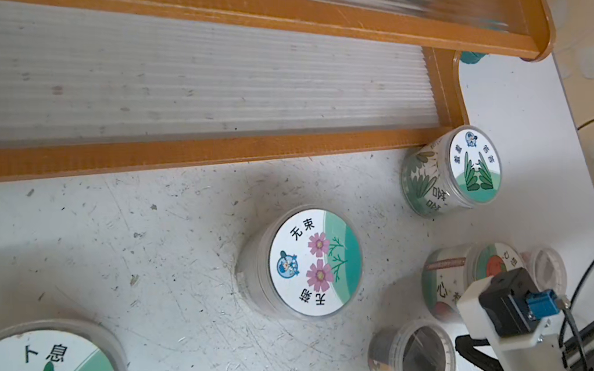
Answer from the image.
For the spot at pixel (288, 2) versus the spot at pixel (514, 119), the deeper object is the spot at pixel (514, 119).
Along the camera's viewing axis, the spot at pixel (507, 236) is 49 cm out.
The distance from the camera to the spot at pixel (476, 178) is 38 cm.
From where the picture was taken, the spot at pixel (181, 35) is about 39 cm away.
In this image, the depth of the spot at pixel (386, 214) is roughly 43 cm.
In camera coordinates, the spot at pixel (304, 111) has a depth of 42 cm.
